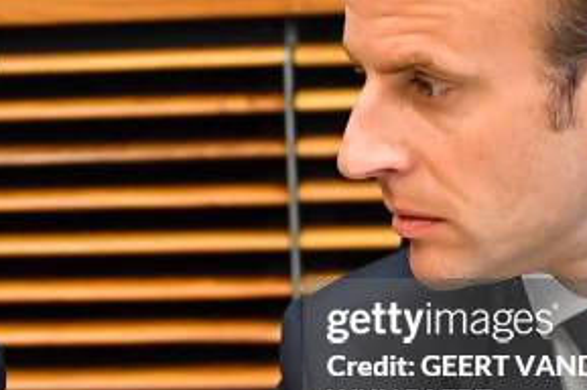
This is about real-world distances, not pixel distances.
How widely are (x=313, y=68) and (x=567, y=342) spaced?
949mm

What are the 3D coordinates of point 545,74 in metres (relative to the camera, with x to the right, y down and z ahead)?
(0.20, -0.10, 1.33)

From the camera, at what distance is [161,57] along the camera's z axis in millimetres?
2242

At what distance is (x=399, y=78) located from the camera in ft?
4.39

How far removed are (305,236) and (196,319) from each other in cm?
20

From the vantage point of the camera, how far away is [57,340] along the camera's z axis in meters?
2.24

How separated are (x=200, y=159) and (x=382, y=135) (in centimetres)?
95

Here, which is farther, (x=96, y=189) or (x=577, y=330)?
(x=96, y=189)

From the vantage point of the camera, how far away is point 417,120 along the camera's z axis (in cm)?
133

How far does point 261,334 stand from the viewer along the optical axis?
87.8 inches

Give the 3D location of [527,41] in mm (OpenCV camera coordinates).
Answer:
(185, -122, 1322)

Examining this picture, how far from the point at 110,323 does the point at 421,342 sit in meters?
0.93

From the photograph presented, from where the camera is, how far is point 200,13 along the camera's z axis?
2.23 m

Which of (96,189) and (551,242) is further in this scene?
(96,189)

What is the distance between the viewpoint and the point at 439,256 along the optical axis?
1.33 m

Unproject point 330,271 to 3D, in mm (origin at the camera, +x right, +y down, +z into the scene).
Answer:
(49, 103, 2231)

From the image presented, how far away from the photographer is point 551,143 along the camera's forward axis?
1.34 metres

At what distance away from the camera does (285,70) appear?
2.22 meters

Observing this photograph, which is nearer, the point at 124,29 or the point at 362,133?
the point at 362,133

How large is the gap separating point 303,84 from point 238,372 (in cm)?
40

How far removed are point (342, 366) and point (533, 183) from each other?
0.73ft
